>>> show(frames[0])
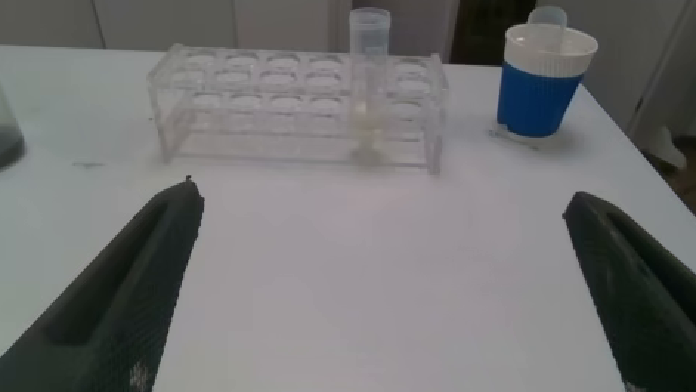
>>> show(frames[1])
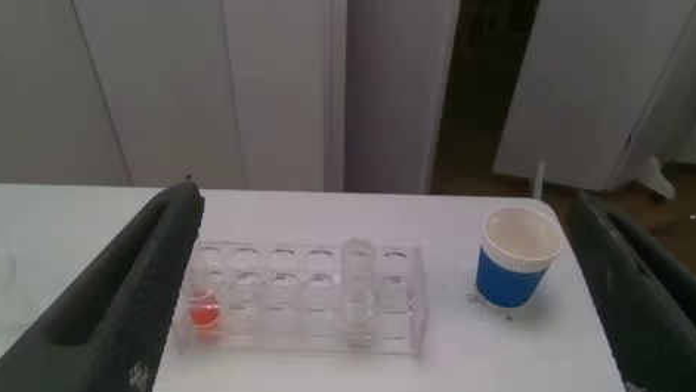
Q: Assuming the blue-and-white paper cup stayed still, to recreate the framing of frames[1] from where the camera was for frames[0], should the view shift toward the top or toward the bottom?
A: toward the top
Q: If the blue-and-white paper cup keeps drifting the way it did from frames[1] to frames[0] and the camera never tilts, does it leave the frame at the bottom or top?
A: top
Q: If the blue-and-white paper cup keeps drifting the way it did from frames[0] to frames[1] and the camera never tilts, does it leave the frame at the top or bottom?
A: bottom
